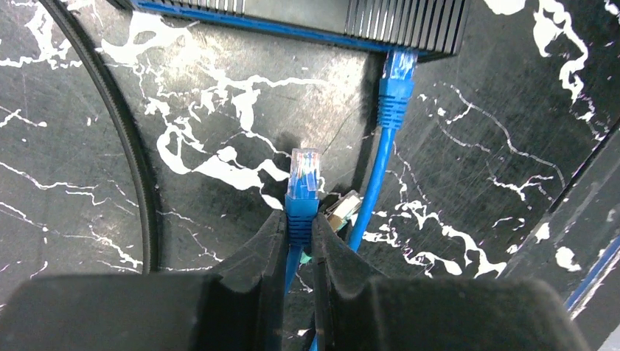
Query: The surface at 162,203 closer than 20 centimetres to the lens?
Result: Yes
Query: Check whether the distance from the camera to the surface at 297,244 is below 17 centimetres.
Result: Yes
Query: What's the straight distance from the surface at 170,19 over to the surface at 54,165?
Result: 8 centimetres
